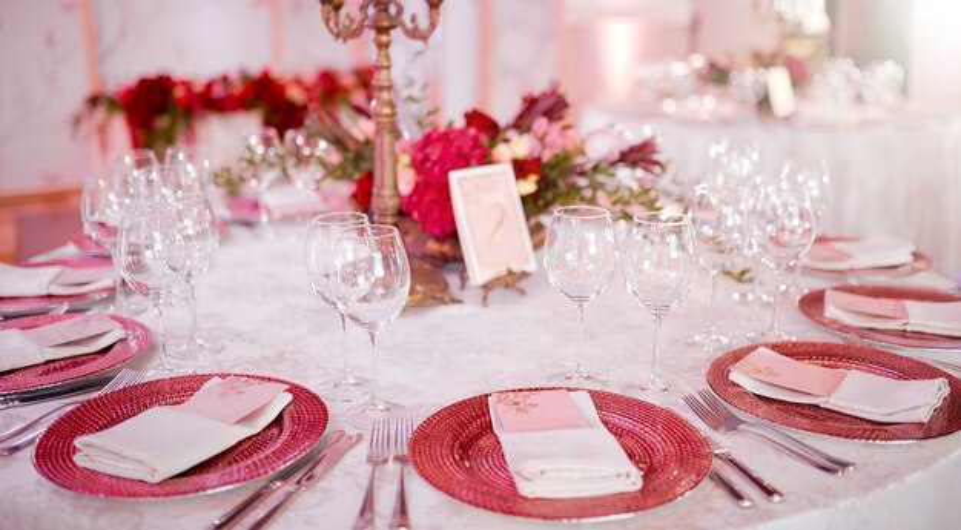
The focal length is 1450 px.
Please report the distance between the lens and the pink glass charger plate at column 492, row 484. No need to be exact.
142cm
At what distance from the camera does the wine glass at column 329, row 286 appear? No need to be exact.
165cm
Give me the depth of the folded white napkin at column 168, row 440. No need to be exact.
147cm
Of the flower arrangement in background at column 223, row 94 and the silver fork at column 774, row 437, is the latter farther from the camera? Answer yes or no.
no
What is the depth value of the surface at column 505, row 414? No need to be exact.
153cm
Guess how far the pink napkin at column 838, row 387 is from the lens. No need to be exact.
162cm
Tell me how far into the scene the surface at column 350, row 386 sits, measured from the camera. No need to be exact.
170cm
